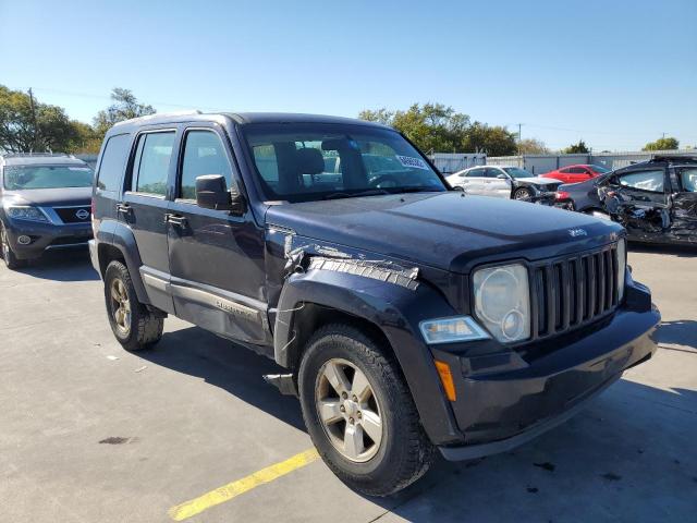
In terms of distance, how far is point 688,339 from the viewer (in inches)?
195

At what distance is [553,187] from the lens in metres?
18.5

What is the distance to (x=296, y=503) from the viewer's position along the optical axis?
9.22 ft

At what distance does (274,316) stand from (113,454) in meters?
1.31

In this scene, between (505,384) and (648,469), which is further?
(648,469)

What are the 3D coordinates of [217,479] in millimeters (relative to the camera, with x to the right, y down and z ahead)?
(-721, 1199, 3051)

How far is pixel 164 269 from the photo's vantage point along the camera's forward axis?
14.0 feet

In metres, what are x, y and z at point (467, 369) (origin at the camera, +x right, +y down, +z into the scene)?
(0.49, 0.44, 2.28)

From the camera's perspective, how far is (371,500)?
2.82 metres

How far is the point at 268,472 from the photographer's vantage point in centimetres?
312

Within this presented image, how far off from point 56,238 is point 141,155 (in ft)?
17.3

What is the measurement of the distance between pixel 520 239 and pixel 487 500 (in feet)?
4.30

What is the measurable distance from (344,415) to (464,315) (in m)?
0.89

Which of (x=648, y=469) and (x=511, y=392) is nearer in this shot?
(x=511, y=392)

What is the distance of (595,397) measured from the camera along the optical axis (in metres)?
2.73

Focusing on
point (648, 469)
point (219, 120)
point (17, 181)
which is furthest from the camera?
point (17, 181)

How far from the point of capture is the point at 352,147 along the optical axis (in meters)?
4.04

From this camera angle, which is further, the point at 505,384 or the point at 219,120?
the point at 219,120

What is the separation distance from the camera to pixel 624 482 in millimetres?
2883

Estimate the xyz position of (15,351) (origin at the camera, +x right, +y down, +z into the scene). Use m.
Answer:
(-3.17, 0.86, 5.30)

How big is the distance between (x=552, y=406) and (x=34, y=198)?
9.23 m

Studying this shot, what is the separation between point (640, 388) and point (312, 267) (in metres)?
2.74

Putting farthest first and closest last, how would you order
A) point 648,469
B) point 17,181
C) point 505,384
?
point 17,181 > point 648,469 > point 505,384
